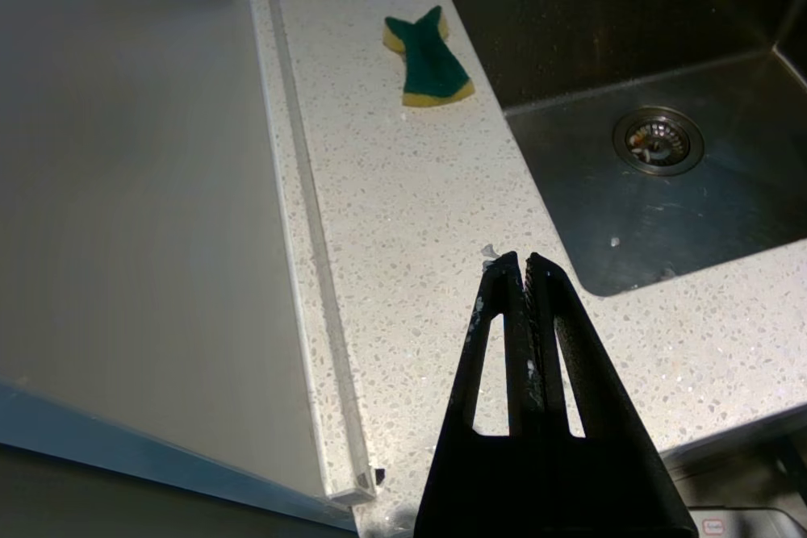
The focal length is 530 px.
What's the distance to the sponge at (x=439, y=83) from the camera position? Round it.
It's about 40 cm away.
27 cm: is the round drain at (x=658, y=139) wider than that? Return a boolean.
false
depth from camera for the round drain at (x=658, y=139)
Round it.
The round drain at (x=658, y=139) sits about 68 cm away.
